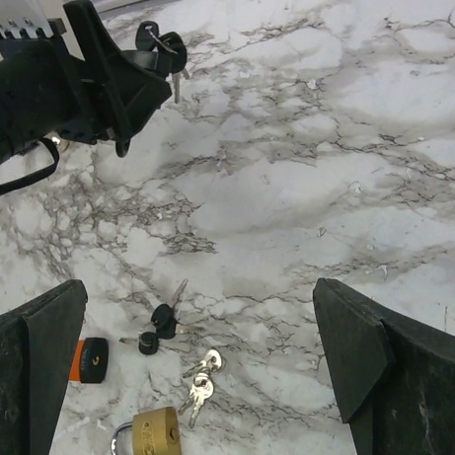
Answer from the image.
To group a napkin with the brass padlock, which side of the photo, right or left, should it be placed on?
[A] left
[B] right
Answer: A
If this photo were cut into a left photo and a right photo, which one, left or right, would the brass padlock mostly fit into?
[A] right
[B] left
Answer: B
